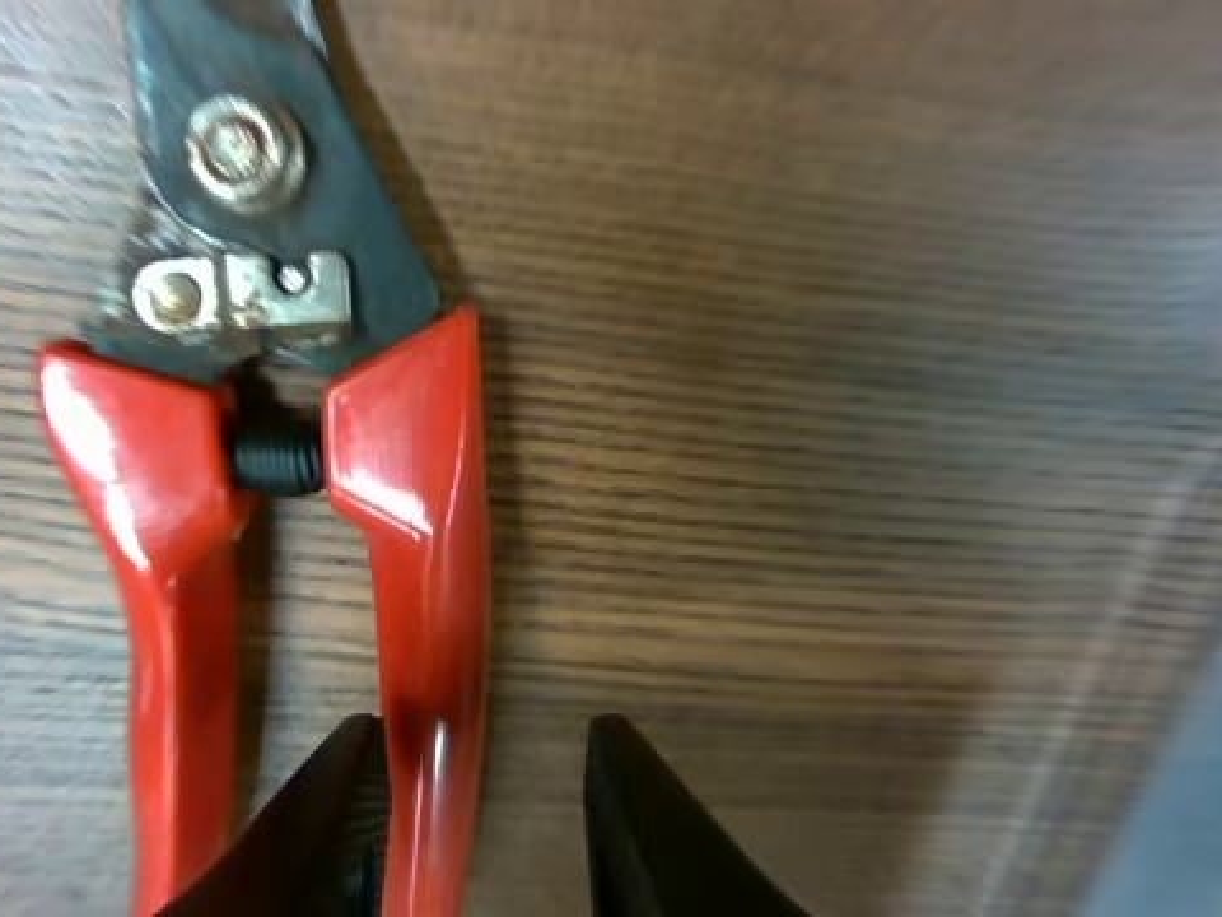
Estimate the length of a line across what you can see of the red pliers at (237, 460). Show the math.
True size ≈ 4.7 cm
Endpoints: (65, 468), (482, 449)
Size in the image = √((482 − 65)² + (468 − 449)²) = 417 px
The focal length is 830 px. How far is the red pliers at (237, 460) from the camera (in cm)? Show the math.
Distance = focal length × true size / size in the image = 830 × 4.7 / 417 = 9.4 cm
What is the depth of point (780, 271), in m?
0.104
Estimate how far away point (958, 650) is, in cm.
12.2
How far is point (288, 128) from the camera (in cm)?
8.7
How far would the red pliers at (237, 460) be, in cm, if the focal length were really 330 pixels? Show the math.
Distance = focal length × true size / size in the image = 330 × 4.7 / 417 = 3.7 cm
